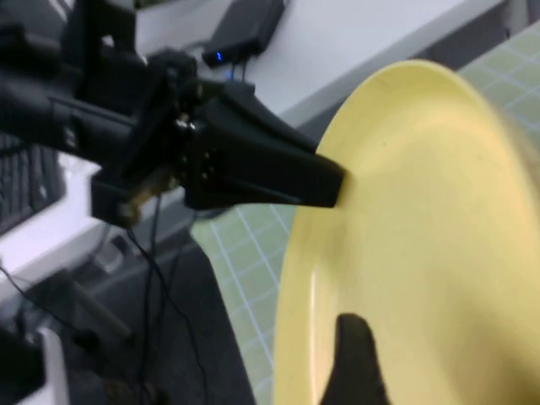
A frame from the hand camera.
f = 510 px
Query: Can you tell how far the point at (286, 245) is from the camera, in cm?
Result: 58.0cm
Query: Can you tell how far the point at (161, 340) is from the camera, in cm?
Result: 163.7cm
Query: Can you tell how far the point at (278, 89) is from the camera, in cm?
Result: 77.7cm
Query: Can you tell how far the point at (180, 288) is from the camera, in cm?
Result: 175.4cm
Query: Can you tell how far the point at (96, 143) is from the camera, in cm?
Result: 22.7cm
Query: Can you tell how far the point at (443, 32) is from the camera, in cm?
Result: 73.5cm
